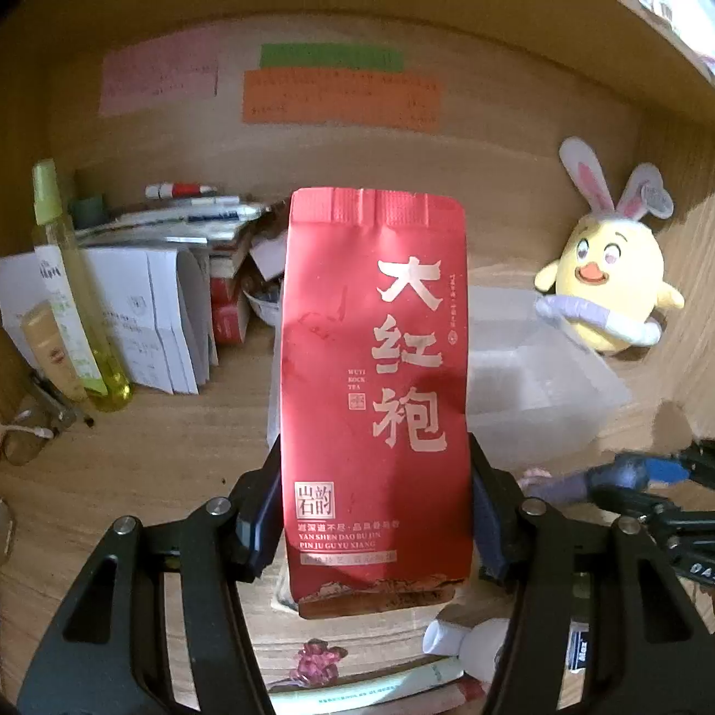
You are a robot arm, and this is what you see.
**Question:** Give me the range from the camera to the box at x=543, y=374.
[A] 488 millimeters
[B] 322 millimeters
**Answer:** B

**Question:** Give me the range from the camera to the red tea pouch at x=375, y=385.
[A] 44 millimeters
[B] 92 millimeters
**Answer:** B

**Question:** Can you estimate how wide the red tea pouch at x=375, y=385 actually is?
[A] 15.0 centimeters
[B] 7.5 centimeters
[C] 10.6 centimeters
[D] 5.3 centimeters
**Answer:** D

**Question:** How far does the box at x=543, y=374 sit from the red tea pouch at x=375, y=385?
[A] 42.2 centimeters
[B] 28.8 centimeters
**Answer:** B

